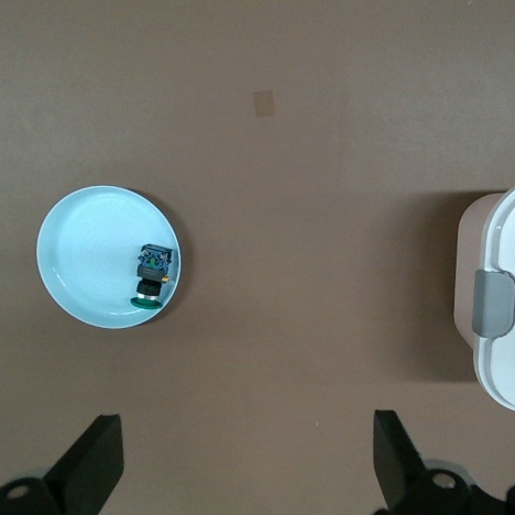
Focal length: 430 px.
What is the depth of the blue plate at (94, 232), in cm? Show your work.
True size ≈ 18.5 cm
Edges: (108, 186), (108, 327)
Apparent size = 327 − 186 = 141 px
Distance from the camera = focal length × true size ÷ apparent size = 430 × 18.5 ÷ 141 = 56.4 cm
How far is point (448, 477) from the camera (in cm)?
10.4
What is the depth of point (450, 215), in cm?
54.0
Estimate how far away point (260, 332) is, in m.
0.58
